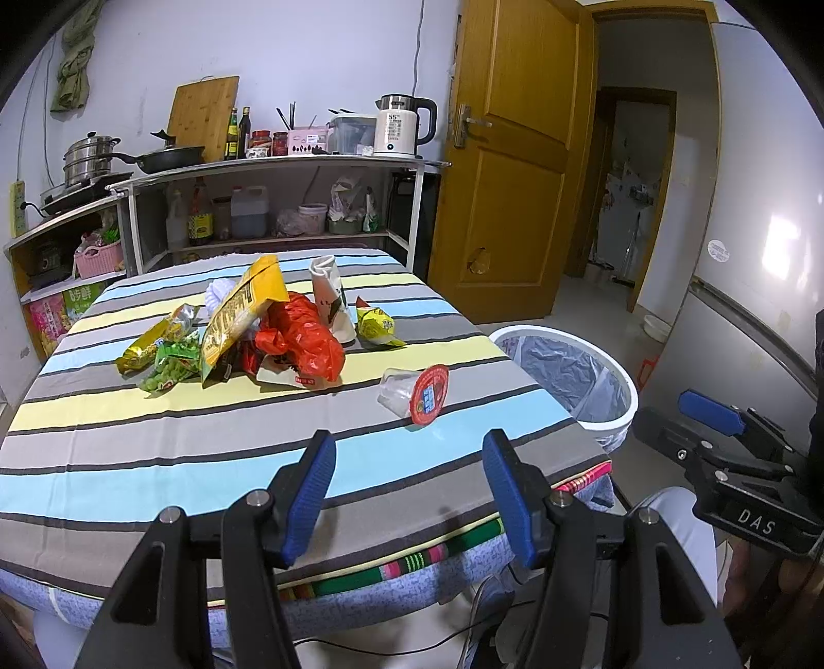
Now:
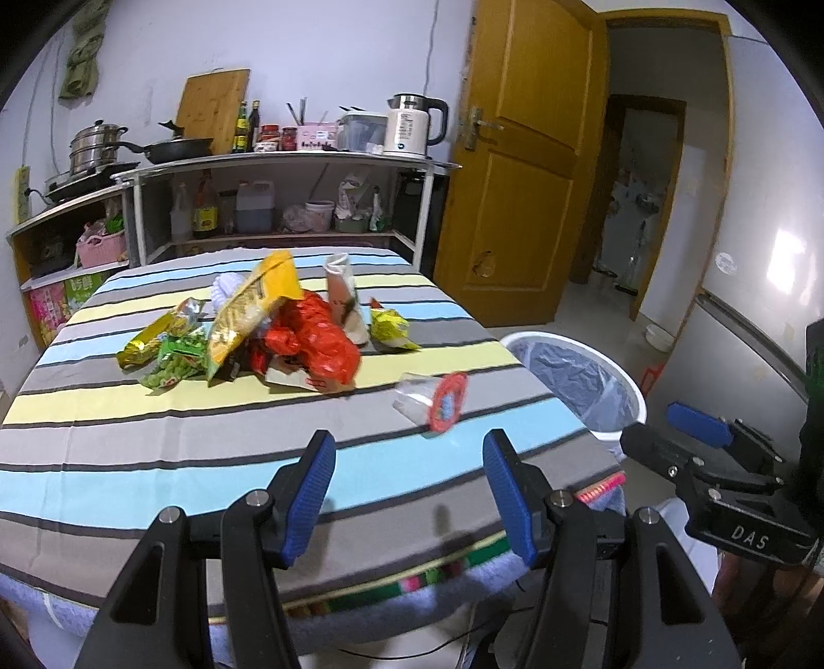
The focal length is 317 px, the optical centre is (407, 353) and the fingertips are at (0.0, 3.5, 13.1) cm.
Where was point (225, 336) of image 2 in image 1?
[217, 339]
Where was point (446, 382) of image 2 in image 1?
[426, 375]
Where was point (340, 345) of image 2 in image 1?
[324, 343]
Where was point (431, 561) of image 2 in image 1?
[418, 544]
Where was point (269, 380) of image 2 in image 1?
[259, 379]
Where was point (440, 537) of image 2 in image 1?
[425, 522]
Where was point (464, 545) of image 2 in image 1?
[449, 529]
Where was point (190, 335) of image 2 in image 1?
[185, 340]
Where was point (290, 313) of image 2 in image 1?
[279, 315]
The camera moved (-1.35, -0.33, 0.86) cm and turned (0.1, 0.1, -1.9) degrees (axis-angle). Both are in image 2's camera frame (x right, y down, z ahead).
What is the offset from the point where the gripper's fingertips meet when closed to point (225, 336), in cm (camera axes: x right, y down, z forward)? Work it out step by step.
In image 1: (217, 339)
Lens distortion: too large to triangulate
Estimated depth ~ 22.0 cm
Right of the camera ~ -14.3 cm
Down from the camera ~ -1.3 cm
From the fingertips = (right, down, depth) - fingertips = (-14.3, -1.3, 22.0) - (0.0, 3.5, 13.1) = (-14.3, -4.8, 8.9) cm
Between the fingers? no
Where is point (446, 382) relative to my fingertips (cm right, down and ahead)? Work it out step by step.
In image 1: (426, 375)
Lens distortion: small
Without the rotation = (426, 375) rotated by (-0.1, -0.1, 1.9) degrees = (425, 376)
Shift in x = 425 - 446 = -21 px
Pixels from centre = 425 - 407 = 18 px
Depth = (focal length * move right - pixels from centre * move ahead) / shift = (317 * (-1.35) - 18 * 0.86) / (-21) = (-427.95 - 15.48) / (-21) = -443.43 / (-21) = 21.1 cm
Right of the camera = (x - centre x) * depth / focal length = (446 - 407) * 21.1 / 317 = 2.6 cm
Down from the camera = (y - centre y) * depth / focal length = (382 - 353) * 21.1 / 317 = 1.9 cm
From the fingertips = (right, down, depth) - fingertips = (2.6, 1.9, 21.1) - (0.0, 3.5, 13.1) = (2.6, -1.6, 8.0) cm
Between the fingers? no
